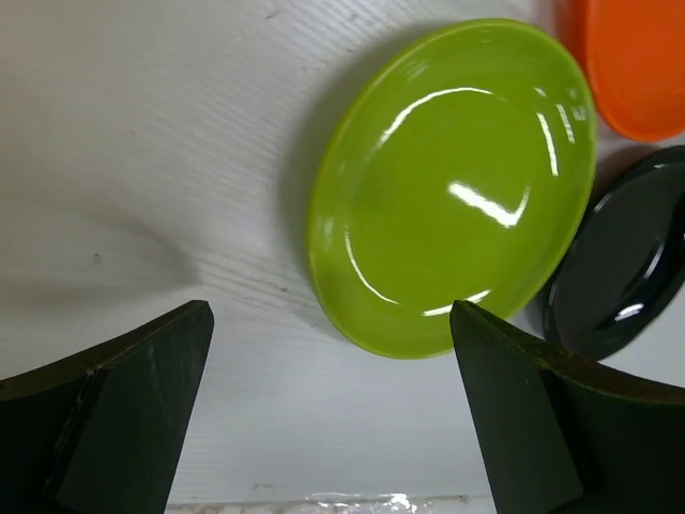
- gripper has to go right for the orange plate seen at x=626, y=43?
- yes
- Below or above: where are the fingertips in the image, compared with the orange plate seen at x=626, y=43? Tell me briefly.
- In the image, the fingertips are below the orange plate seen at x=626, y=43.
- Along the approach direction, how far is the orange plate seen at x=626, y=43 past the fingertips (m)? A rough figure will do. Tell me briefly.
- Looks like 0.12m.
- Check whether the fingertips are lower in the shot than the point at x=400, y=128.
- Yes.
